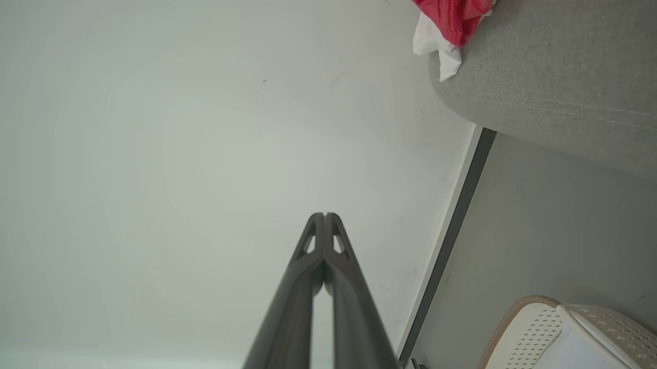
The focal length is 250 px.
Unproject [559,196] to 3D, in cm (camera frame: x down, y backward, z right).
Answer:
(-1.6, -47.3, 45.7)

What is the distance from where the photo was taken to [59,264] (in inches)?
28.64

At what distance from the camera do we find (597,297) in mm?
393

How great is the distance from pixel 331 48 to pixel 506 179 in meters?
0.518

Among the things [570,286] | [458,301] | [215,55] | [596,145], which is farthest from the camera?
[458,301]

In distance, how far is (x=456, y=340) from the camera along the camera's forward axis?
0.752 meters

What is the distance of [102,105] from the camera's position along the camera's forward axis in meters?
0.551

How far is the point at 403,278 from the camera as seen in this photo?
0.842m

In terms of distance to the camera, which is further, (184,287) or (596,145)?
(184,287)

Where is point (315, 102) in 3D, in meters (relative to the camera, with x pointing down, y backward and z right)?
(-0.238, -0.580, -0.026)

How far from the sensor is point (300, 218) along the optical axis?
715mm

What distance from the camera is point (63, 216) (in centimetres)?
66.1

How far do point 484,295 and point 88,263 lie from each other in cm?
115.5

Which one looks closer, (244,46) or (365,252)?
(244,46)

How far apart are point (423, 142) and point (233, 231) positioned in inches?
22.62

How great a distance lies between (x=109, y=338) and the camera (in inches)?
34.87

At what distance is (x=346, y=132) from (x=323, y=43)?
0.197 meters

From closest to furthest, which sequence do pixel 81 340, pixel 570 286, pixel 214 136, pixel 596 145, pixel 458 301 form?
pixel 596 145, pixel 570 286, pixel 214 136, pixel 458 301, pixel 81 340

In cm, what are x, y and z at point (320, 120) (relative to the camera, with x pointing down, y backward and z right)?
(-20.3, -59.9, -1.7)

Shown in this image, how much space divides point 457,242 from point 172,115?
86.0cm

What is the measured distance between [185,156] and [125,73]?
0.688ft

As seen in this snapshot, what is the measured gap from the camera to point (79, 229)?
0.683 m

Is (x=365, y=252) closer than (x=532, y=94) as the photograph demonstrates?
No
